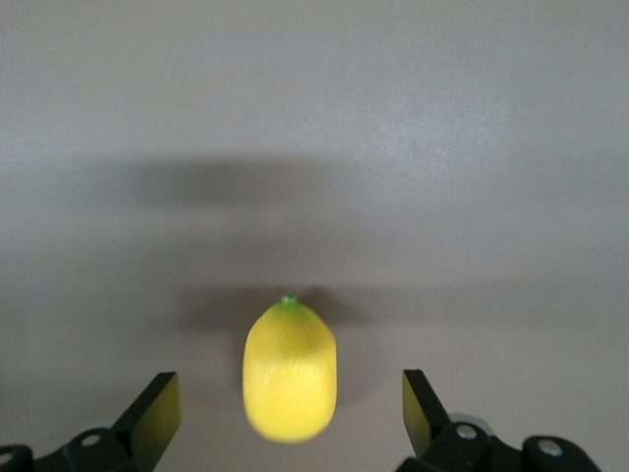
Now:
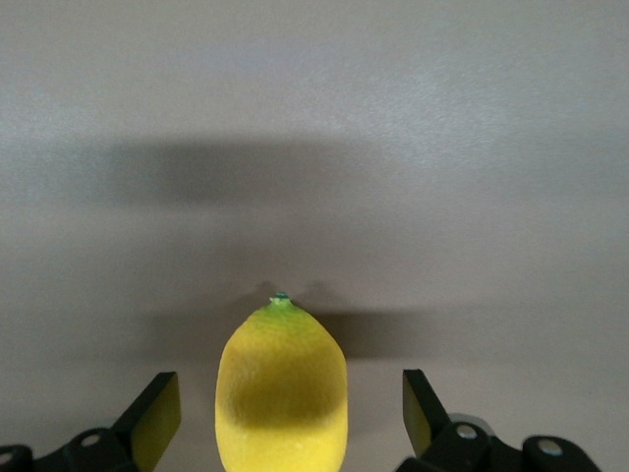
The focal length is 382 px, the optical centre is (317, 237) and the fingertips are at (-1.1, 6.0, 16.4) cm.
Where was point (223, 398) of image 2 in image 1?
[247, 378]
